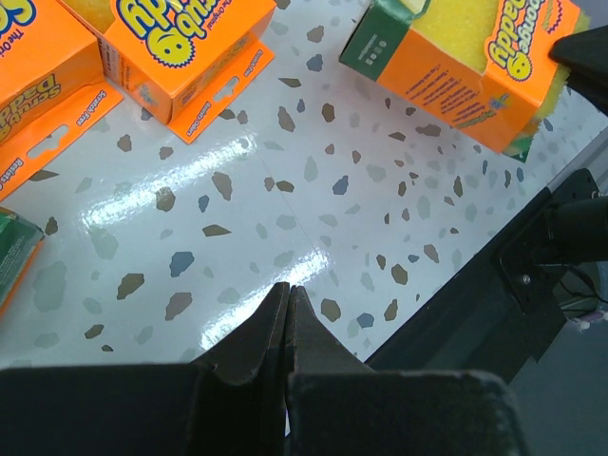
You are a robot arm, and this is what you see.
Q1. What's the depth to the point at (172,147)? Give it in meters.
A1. About 0.243 m from the camera.

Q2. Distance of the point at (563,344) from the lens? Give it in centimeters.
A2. Looks like 37.8 cm.

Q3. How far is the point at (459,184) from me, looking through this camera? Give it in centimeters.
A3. It's 35.2 cm away.

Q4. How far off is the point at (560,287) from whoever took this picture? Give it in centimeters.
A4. About 38.7 cm.

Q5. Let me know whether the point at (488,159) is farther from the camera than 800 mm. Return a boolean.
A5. false

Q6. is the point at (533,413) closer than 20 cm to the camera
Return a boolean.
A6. false

